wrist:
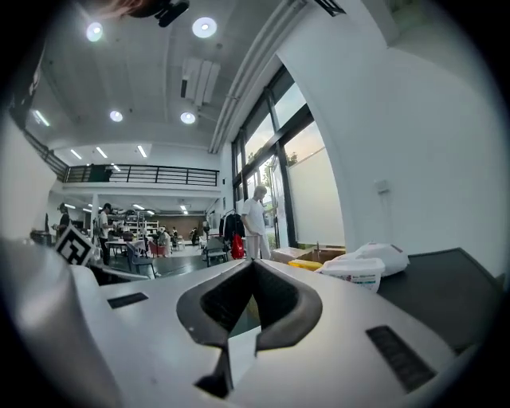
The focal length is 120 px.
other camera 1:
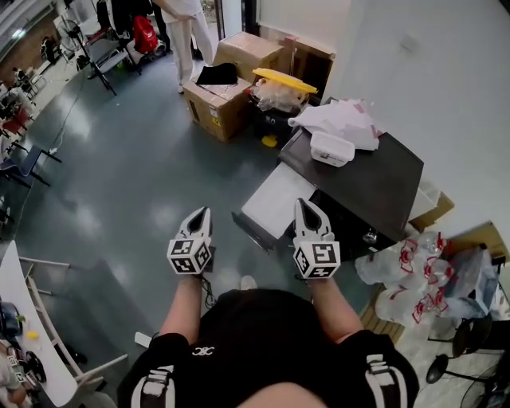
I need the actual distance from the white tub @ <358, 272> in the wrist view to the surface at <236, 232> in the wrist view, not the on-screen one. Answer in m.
2.88 m.
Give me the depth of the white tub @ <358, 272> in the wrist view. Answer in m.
0.21 m.
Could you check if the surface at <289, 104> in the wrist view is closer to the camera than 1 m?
Nope.
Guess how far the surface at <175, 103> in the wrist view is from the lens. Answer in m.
3.40 m.
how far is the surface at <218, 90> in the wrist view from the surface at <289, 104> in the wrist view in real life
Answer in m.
3.05 m.
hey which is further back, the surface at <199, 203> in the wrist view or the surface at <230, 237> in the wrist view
The surface at <199, 203> in the wrist view.
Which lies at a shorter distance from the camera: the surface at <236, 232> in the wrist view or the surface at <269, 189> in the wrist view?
The surface at <269, 189> in the wrist view.
